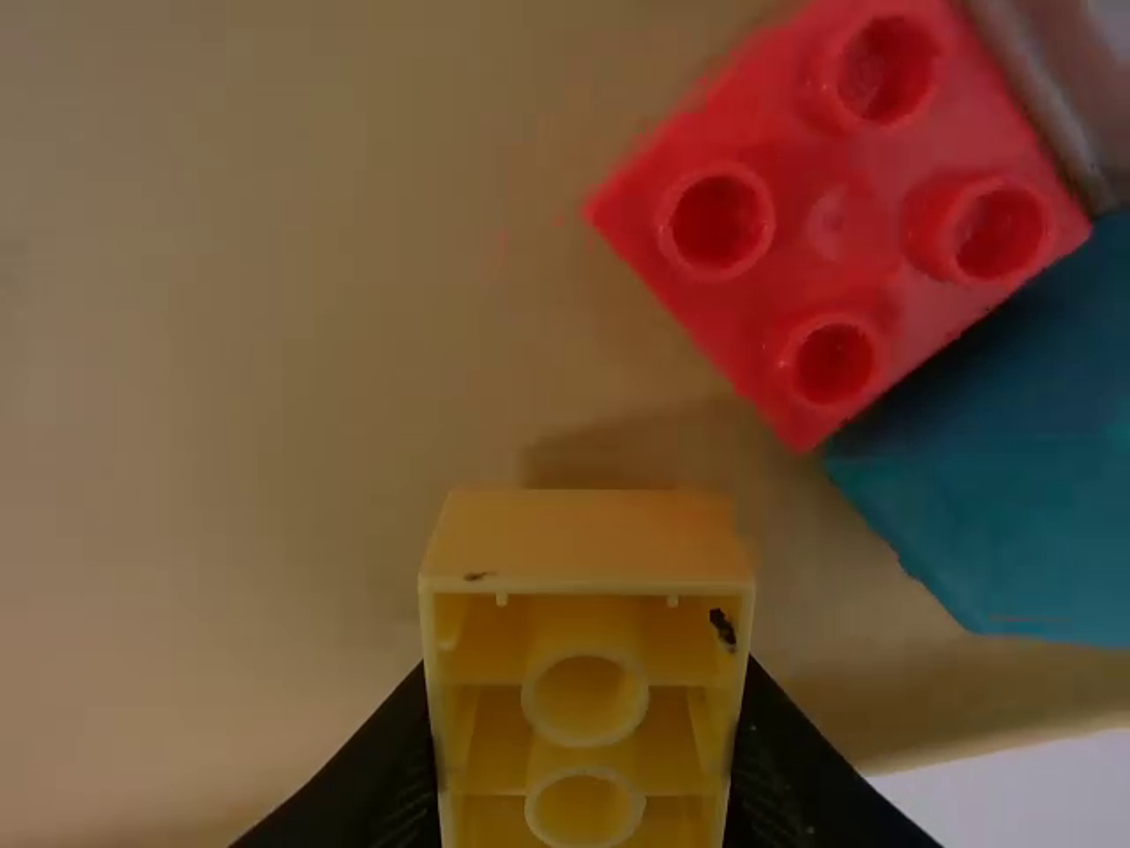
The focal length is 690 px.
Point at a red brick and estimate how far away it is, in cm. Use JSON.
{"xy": [848, 212], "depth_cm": 5.7}
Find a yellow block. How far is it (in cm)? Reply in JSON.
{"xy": [587, 550], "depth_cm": 7.0}
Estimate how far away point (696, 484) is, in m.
0.090
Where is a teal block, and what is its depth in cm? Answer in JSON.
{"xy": [1007, 460], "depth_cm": 6.2}
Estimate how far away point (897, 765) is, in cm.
10.7
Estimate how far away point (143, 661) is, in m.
0.102
